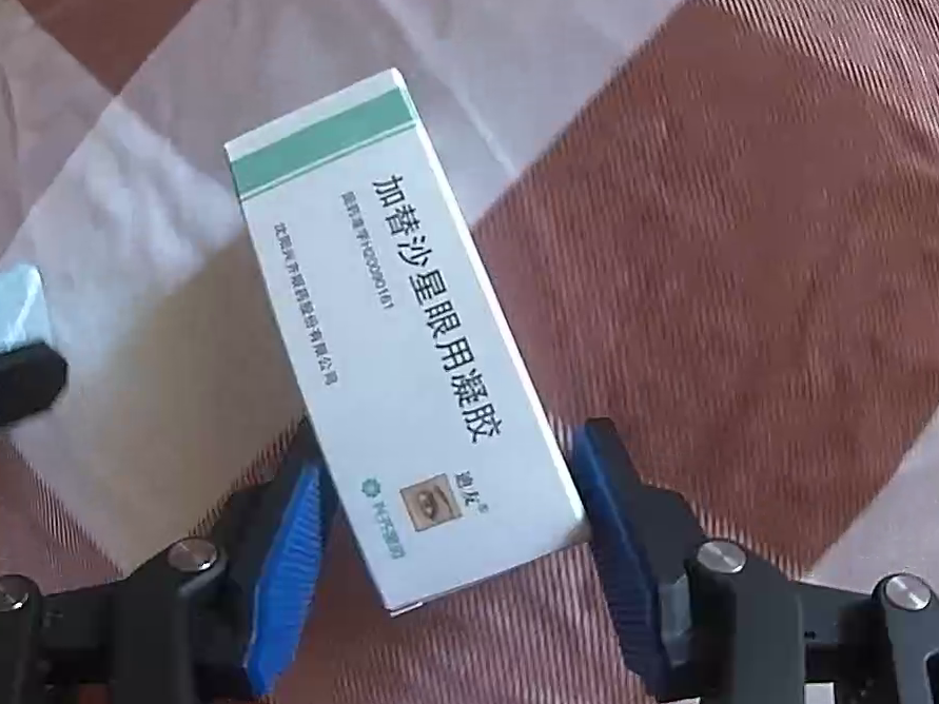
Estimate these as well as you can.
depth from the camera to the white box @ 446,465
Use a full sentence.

Measured from the camera, the white box @ 446,465 is 3.9 inches away.

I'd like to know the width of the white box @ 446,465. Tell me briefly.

The white box @ 446,465 is approximately 1.4 inches in width.

